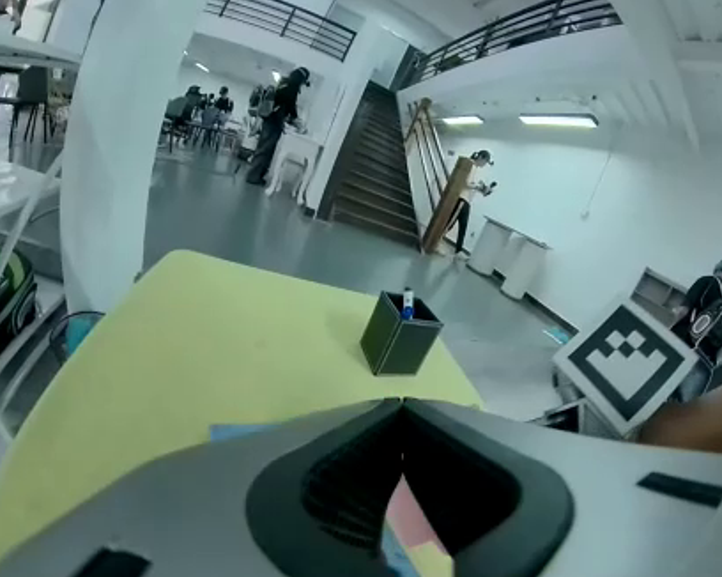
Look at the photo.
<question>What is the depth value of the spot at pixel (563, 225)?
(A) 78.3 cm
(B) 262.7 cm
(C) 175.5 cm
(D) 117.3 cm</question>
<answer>B</answer>
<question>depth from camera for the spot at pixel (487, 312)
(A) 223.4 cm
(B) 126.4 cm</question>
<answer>A</answer>
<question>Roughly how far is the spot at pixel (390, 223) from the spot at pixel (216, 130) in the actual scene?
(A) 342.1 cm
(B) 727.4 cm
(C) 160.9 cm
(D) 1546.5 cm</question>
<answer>A</answer>
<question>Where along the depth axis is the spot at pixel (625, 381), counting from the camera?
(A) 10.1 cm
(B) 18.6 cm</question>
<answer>A</answer>
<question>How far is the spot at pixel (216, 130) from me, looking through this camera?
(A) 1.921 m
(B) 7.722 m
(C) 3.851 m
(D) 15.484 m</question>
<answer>C</answer>
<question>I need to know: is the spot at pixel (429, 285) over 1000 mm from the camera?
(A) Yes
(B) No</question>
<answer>A</answer>
